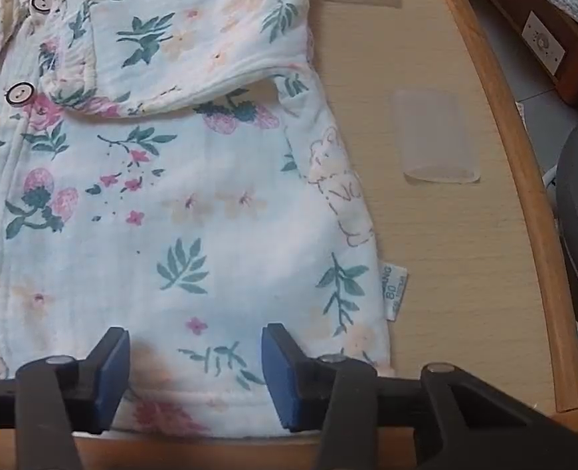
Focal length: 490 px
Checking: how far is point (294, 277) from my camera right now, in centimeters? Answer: 17.5
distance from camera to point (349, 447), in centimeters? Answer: 6.9
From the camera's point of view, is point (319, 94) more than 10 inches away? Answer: nope
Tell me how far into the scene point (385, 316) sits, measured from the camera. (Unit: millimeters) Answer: 172
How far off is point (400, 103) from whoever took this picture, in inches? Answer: 8.8
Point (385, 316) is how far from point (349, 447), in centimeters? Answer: 10.6
